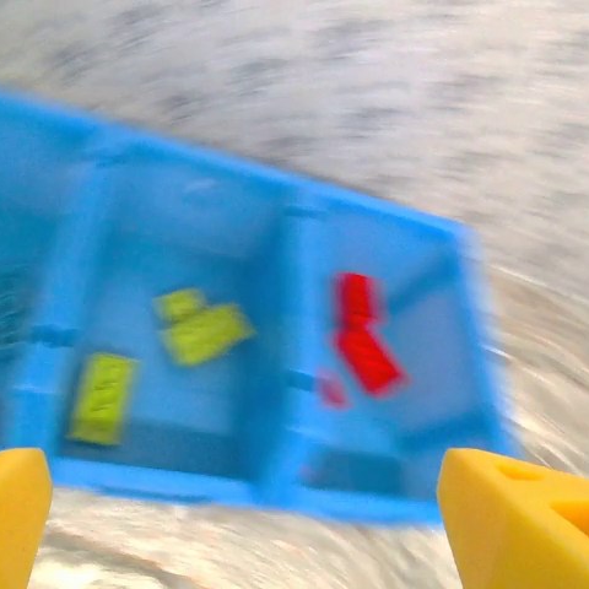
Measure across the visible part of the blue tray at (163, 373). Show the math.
Physical span ≈ 24.4 cm
Edge pixels: (150, 497), (188, 147)
Span in pixels = √((188 - 150)² + (497 - 147)²) = 352 px
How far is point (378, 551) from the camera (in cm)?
37.5
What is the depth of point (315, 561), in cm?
35.7
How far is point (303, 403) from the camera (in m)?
0.29
